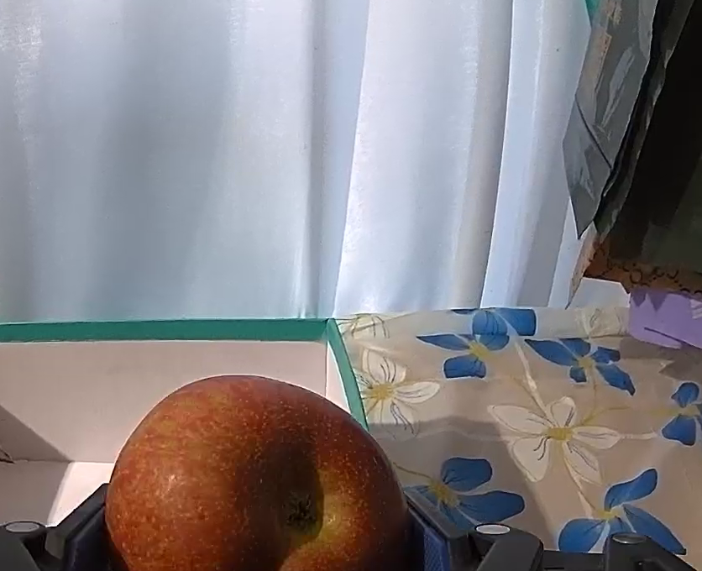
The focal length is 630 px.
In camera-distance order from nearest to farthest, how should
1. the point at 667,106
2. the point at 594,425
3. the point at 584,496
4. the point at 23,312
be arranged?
1. the point at 667,106
2. the point at 584,496
3. the point at 594,425
4. the point at 23,312

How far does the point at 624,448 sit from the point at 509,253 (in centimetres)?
25.3

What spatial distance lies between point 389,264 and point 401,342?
91 millimetres

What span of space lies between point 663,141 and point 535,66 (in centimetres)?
21.3

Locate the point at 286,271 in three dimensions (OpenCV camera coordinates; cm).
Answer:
(-6.1, -1.3, 60.1)

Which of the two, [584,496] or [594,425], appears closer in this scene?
[584,496]

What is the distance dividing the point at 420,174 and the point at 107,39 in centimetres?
29.9

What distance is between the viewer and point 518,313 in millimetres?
598

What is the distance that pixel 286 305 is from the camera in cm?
61.8

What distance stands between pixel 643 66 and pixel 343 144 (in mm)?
290

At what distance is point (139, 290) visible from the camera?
56.2cm

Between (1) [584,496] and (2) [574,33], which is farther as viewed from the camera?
(2) [574,33]

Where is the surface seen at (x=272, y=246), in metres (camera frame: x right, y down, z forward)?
(-0.073, -0.037, 0.585)

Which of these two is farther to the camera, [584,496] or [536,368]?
[536,368]

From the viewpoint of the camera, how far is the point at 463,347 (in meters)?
0.553

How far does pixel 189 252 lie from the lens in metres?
0.563

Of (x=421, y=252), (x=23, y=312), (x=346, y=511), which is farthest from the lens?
(x=421, y=252)

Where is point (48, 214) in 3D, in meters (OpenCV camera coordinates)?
(-0.258, -0.066, 0.495)

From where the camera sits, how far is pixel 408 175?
1.883 ft

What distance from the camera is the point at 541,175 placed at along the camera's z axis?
597mm

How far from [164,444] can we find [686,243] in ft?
1.323

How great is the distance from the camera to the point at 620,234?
1.416ft

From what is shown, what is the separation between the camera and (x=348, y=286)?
2.045 ft
